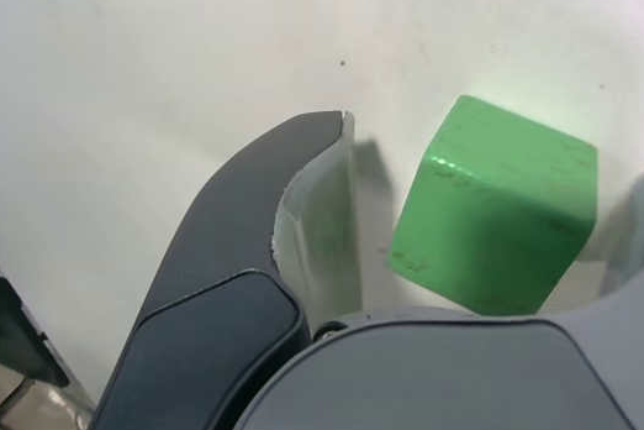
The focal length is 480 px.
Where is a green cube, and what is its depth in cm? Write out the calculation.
Location: (496, 206)
Opposite edges: (413, 179), (582, 247)
Size in the image = √((582 - 413)² + (247 - 179)²) = 182 px
Real size ≈ 4.1 cm
Depth = focal length · real size / size in the image = 480 · 4.1 / 182 = 10.8 cm
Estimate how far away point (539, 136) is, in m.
0.13
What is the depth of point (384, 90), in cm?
15.2
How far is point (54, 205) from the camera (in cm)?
27.1
